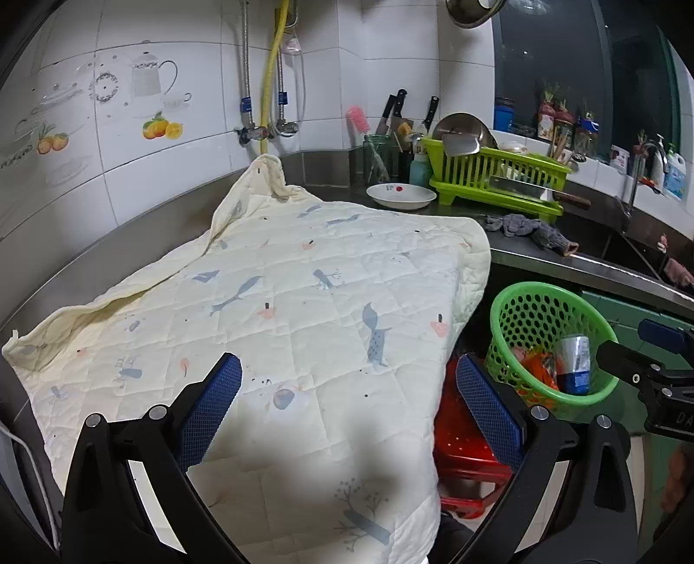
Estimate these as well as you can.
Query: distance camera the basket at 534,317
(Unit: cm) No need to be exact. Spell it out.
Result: Forty-four centimetres
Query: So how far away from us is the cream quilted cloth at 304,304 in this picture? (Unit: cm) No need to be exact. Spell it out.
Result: Thirty-four centimetres
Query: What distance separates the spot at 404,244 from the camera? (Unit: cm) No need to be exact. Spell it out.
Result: Forty-six centimetres
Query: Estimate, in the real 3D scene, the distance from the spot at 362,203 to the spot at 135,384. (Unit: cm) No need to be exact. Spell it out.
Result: Sixty-three centimetres
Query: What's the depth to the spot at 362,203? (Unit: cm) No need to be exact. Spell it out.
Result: Sixty-eight centimetres
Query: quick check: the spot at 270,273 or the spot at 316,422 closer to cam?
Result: The spot at 316,422
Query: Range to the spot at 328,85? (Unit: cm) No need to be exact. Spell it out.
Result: Sixty-six centimetres
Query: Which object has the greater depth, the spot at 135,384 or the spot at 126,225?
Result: The spot at 126,225
